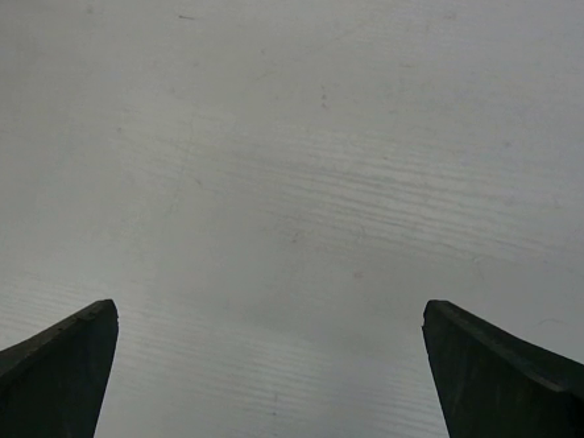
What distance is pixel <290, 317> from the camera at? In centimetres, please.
28.1
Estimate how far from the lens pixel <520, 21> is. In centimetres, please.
28.1
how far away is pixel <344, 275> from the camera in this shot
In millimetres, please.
280
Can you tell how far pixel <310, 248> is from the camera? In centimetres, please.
28.3
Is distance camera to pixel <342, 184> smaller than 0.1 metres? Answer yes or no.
no
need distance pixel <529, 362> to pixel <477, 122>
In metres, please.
0.207
